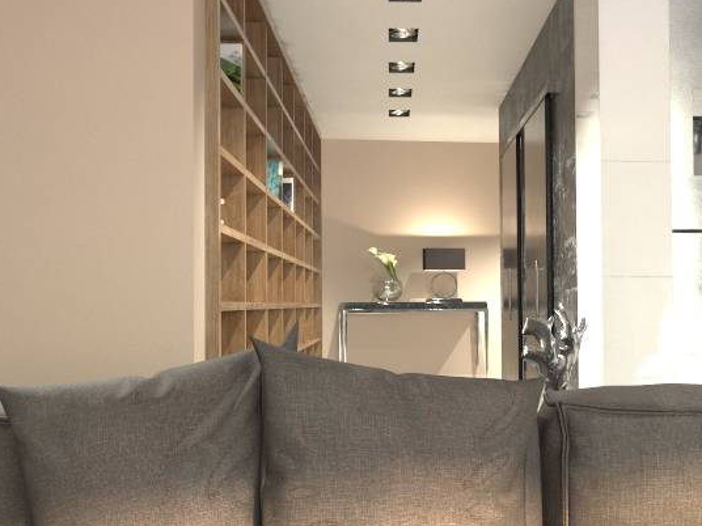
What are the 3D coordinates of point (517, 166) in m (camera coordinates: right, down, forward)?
(1.17, -0.67, 7.97)

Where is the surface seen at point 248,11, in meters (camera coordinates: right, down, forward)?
(-0.54, -1.35, 6.27)

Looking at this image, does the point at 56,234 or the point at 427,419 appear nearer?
the point at 427,419

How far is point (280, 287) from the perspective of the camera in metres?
7.37

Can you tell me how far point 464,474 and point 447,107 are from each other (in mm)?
8182

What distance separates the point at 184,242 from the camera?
14.1 ft

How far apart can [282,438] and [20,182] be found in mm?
2928

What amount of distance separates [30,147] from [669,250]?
267cm

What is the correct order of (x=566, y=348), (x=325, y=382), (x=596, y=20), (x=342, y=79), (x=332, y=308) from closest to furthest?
(x=325, y=382), (x=566, y=348), (x=596, y=20), (x=342, y=79), (x=332, y=308)

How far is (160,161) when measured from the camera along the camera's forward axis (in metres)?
4.32

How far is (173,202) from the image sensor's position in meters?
4.32

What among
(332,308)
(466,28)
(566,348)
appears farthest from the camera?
(332,308)

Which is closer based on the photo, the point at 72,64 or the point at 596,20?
the point at 72,64

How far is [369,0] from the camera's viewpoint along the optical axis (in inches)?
248

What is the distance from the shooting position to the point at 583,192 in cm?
539

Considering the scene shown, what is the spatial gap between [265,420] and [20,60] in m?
3.01

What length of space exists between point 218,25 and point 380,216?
7039 mm

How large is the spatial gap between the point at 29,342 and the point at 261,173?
2.39 m

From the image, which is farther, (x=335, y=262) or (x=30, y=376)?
(x=335, y=262)

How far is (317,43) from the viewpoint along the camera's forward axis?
24.2 ft

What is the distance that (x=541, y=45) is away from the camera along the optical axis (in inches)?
270

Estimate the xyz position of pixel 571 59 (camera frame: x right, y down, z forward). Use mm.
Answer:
(1104, -1020, 5688)

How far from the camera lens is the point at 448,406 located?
1758 millimetres
